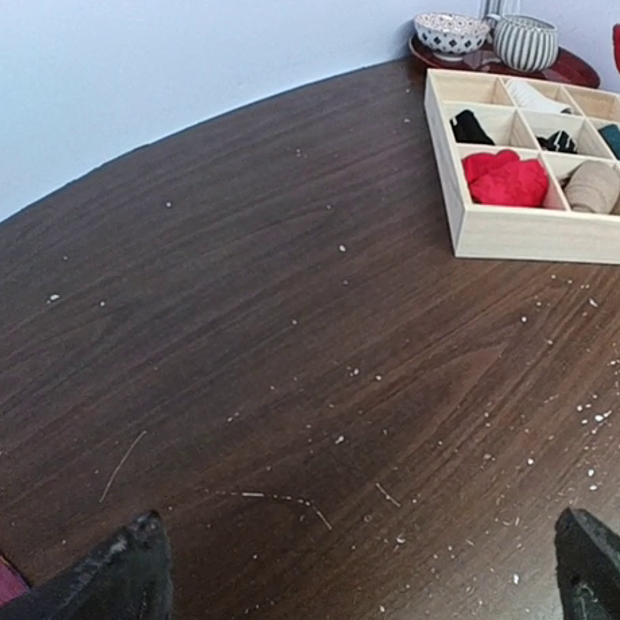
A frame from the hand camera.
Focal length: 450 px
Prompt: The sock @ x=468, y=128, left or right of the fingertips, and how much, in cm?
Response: Should be 10.1 centimetres right.

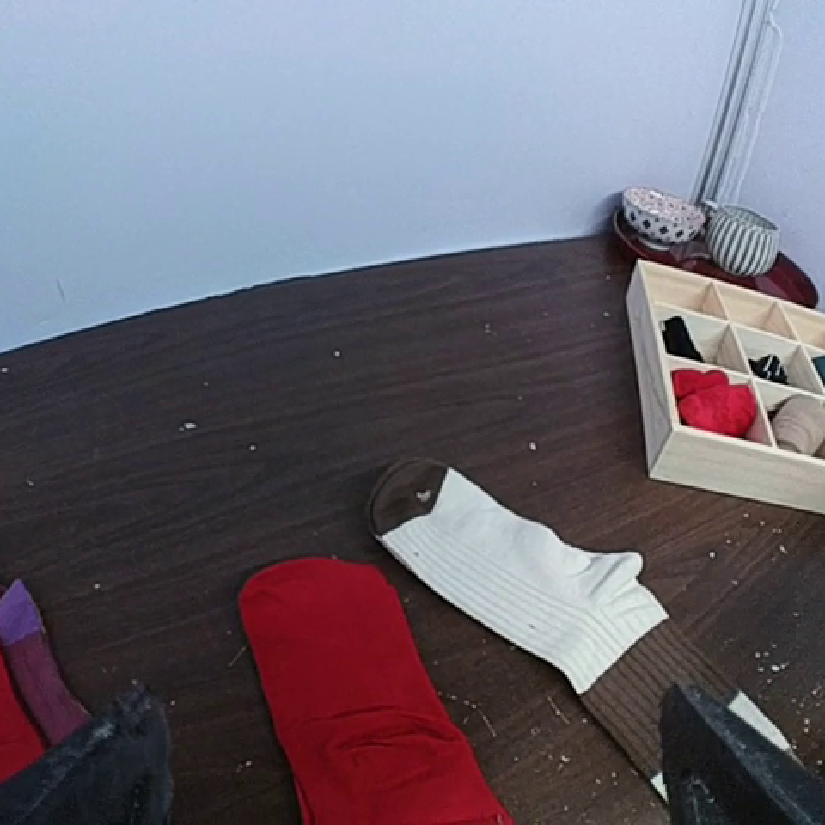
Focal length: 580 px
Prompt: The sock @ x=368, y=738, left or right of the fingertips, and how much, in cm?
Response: Should be 2.2 centimetres left.

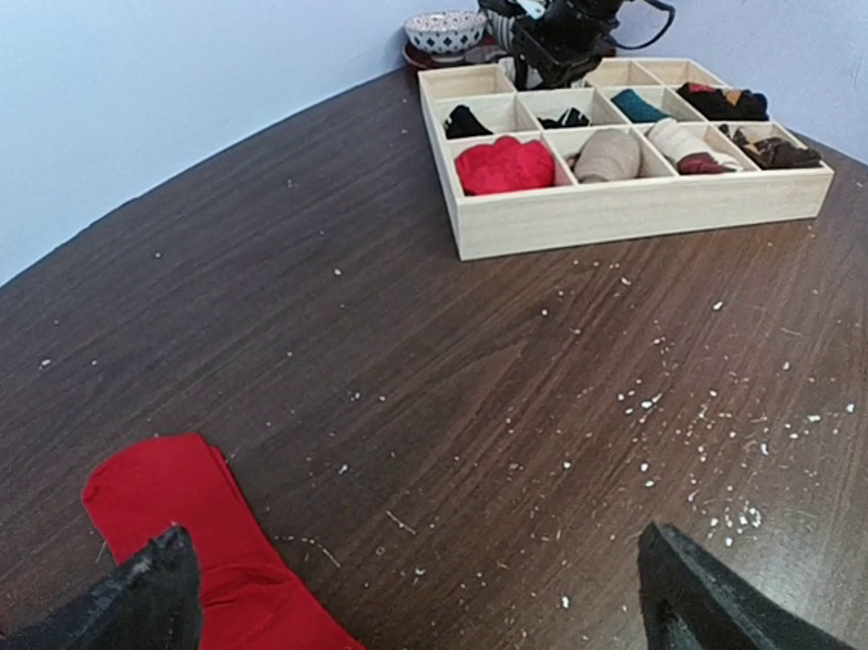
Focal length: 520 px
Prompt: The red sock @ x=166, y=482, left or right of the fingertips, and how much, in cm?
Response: Should be 13.8 centimetres left.

